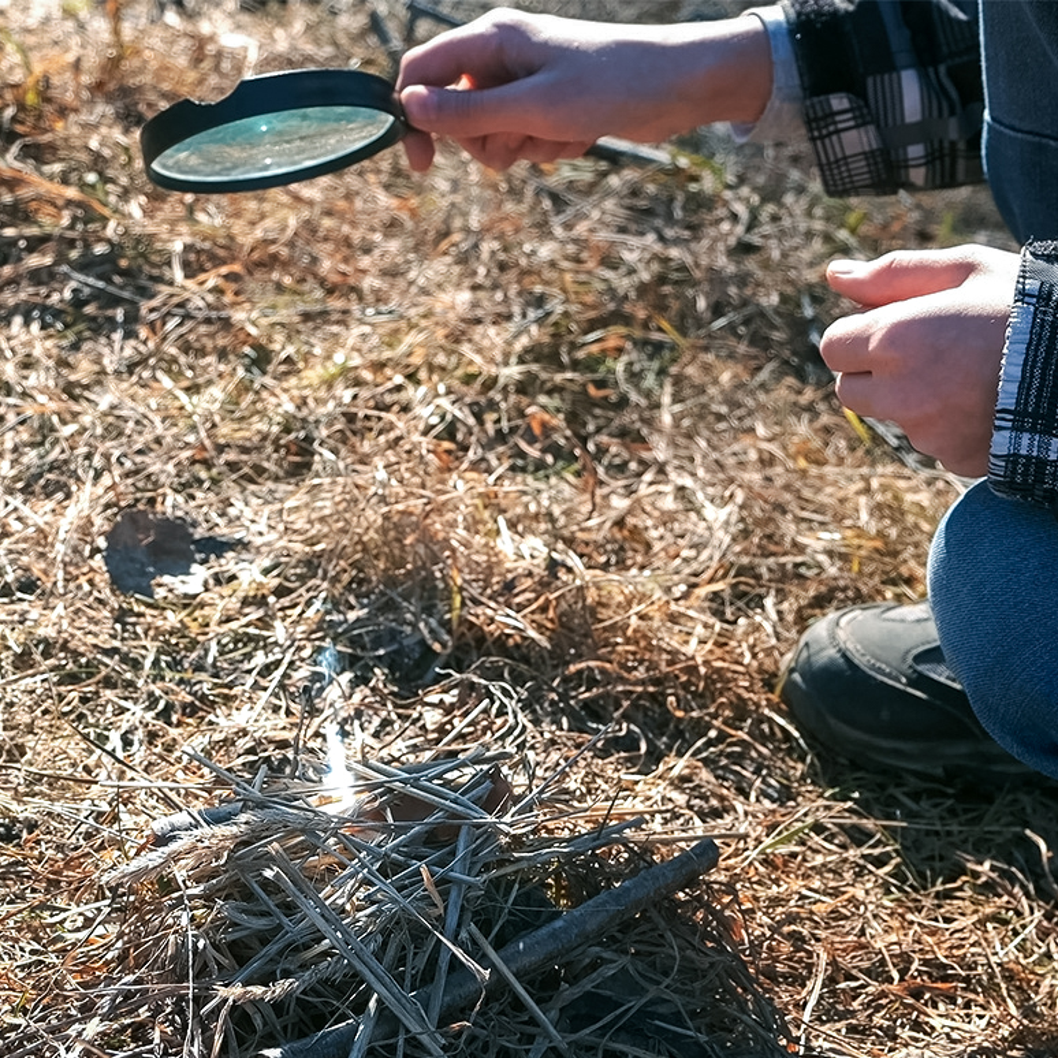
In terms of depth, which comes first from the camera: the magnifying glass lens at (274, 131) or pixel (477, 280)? magnifying glass lens at (274, 131)
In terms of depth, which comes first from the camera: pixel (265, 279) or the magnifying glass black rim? magnifying glass black rim
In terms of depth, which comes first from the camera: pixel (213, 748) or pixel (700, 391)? pixel (213, 748)
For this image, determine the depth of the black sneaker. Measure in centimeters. 97.0
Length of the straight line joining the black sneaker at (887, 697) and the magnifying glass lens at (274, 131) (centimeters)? 35.9
